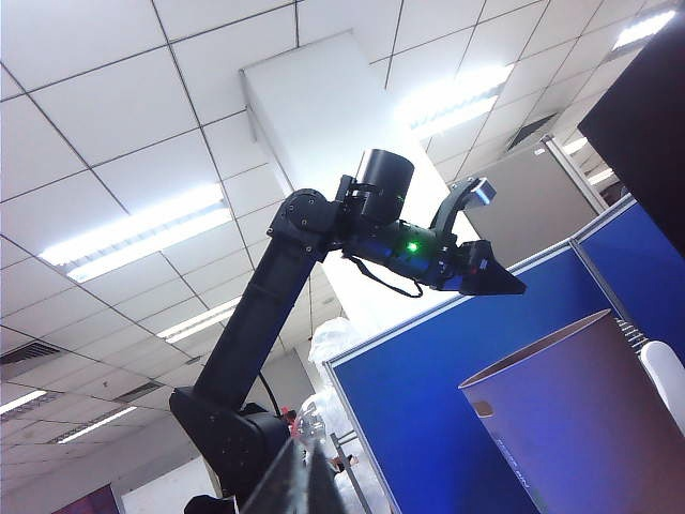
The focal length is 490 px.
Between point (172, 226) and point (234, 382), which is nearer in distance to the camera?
point (234, 382)

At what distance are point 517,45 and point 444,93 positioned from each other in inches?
22.43

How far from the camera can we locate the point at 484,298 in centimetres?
98.7

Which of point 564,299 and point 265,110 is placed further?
point 265,110

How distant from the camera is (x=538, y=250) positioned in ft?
7.301

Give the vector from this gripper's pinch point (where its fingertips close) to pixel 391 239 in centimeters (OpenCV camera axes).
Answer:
(5.3, -5.4, 41.4)

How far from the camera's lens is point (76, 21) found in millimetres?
1740

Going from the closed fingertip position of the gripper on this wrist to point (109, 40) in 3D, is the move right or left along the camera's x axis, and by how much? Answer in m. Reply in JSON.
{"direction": "left", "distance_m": 0.905}

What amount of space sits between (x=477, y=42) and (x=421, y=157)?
129.6cm

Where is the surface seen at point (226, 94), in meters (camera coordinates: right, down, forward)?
(-0.610, -0.800, 2.433)

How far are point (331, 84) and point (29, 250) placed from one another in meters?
1.902

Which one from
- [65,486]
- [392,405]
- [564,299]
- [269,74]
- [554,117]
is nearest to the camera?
[392,405]

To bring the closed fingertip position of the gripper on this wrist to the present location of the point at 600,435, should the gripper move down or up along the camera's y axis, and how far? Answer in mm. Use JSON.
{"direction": "down", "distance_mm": 139}

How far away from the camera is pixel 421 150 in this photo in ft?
7.516

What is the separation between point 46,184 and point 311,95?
1.358 meters

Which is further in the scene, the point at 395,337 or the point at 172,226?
the point at 172,226

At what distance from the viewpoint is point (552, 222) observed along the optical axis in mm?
2259

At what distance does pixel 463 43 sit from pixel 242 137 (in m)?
1.486

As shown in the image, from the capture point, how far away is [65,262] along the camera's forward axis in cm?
297.5

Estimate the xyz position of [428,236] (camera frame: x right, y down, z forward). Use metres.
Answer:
(0.086, -0.021, 0.523)

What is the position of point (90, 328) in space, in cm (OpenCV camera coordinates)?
(-204.3, 57.6, 387.0)

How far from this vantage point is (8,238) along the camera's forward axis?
8.387ft

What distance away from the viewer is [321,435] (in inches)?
73.96

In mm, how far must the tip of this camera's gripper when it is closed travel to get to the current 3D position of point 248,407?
479

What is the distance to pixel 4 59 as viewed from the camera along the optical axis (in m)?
1.727

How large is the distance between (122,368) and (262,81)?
3.798m

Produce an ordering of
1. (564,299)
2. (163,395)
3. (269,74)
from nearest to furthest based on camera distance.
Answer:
1. (564,299)
2. (269,74)
3. (163,395)
